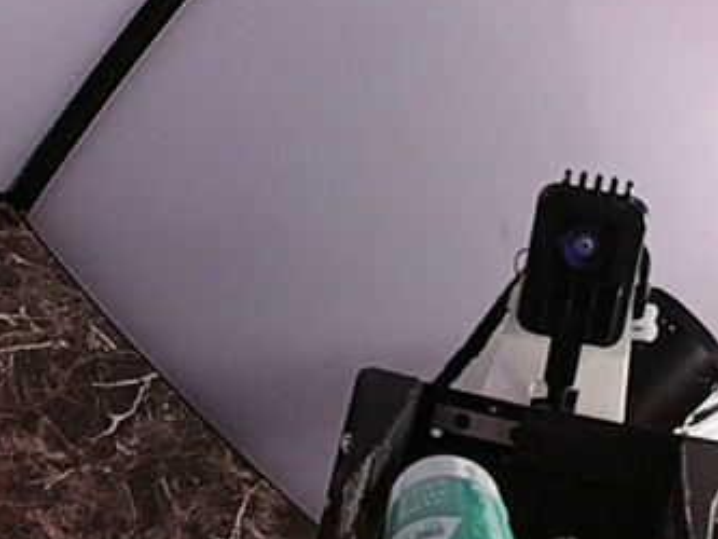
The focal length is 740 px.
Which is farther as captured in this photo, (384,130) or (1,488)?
(384,130)

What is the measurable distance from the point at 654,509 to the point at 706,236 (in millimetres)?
619

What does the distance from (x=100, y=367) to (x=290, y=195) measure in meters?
0.298

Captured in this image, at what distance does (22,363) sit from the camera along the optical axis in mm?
686

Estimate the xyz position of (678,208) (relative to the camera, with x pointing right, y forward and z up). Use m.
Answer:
(0.350, 0.761, 0.063)

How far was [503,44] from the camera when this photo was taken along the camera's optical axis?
2.595ft

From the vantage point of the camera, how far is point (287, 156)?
0.868 m

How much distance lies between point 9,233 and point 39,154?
148 millimetres

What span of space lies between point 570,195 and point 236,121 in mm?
704

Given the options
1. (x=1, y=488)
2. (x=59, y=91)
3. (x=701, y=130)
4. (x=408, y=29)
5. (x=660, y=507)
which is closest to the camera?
(x=660, y=507)

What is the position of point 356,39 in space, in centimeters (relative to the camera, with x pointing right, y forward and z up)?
(-0.5, 83.3, 26.6)

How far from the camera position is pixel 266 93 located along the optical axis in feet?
2.849

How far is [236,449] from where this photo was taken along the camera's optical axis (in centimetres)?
92.4

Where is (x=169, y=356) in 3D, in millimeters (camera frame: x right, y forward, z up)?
(-245, 935, -115)

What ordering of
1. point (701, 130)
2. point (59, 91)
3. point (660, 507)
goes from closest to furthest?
point (660, 507) < point (701, 130) < point (59, 91)

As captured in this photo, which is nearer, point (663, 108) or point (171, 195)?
point (663, 108)

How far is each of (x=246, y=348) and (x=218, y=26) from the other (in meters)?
0.397

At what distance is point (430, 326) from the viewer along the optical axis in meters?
0.846

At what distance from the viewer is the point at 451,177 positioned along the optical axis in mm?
822

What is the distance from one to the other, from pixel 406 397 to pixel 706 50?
691 mm

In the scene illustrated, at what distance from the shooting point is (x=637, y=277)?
0.232 metres

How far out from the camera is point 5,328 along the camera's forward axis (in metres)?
0.705
